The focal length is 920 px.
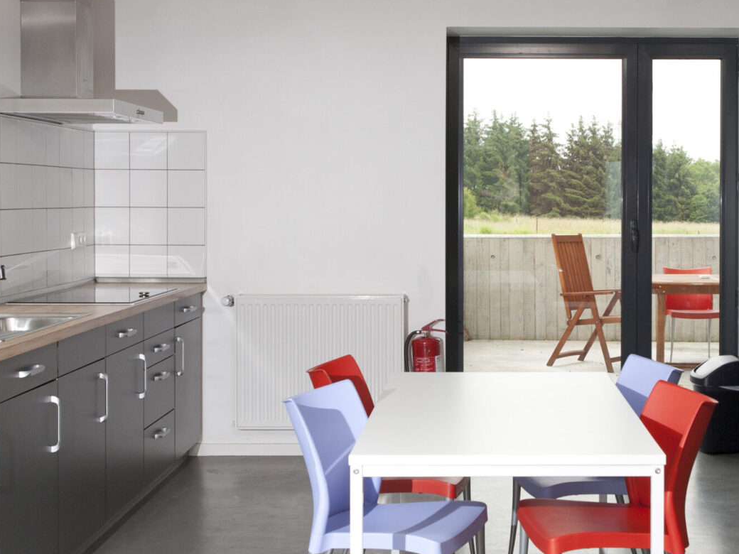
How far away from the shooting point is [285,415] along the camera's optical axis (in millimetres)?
5351

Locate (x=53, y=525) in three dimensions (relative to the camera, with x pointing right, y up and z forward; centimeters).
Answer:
(-112, -89, 355)

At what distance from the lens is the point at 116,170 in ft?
18.1

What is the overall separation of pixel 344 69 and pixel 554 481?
2.89m

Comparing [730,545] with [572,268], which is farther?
[572,268]

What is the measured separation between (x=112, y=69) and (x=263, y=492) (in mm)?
2570

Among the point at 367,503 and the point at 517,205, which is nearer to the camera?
the point at 367,503

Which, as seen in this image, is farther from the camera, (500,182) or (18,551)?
(500,182)

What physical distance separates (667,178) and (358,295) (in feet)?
6.51

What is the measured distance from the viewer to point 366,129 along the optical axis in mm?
5334

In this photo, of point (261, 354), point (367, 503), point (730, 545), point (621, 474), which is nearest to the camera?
point (621, 474)

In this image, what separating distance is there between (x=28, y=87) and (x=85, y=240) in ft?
3.72

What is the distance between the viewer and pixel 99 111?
434cm

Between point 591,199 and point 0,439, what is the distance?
140 inches

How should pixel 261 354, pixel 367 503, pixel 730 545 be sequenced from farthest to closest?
pixel 261 354 > pixel 730 545 > pixel 367 503

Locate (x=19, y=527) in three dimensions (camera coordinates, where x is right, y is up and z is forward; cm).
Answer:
(-115, -83, 328)

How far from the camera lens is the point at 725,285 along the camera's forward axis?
5.41 meters

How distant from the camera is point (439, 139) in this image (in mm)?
5279

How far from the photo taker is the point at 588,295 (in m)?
5.51

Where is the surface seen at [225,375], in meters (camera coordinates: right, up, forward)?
(-0.81, -0.56, 5.49)

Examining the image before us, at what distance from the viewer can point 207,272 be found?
5.50 m

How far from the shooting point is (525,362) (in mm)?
5539

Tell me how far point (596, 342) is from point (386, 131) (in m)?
1.79
